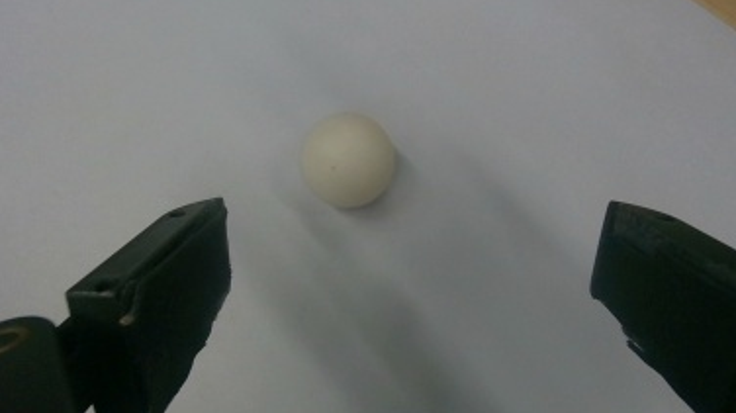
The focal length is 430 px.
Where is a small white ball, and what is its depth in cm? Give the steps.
Pixel: (349, 155)
Edge pixels: (302, 160), (394, 160)
Apparent size = 394 - 302 = 92 px
Physical size ≈ 3.7 cm
Distance = focal length × physical size / apparent size = 430 × 3.7 / 92 = 17.3 cm
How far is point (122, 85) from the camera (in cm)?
21.0
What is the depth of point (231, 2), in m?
0.233
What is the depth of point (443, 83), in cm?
22.3
